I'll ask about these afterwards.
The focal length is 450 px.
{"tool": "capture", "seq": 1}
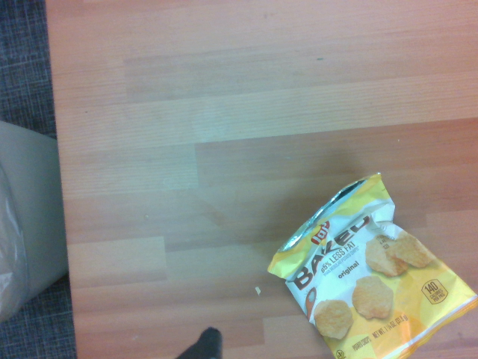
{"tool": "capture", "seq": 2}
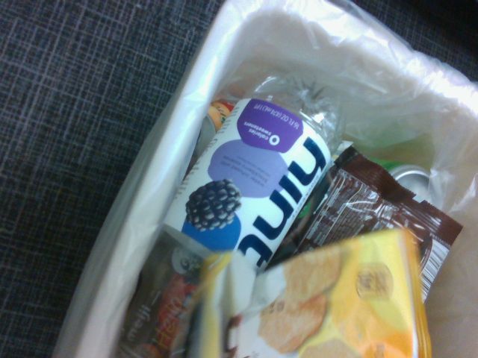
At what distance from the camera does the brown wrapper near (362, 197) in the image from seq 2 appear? Roughly 10.7 in
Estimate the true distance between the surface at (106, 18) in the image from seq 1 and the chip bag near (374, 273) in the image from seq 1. Roughly 13.5 in
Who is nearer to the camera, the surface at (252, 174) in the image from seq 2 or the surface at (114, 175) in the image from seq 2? The surface at (252, 174) in the image from seq 2
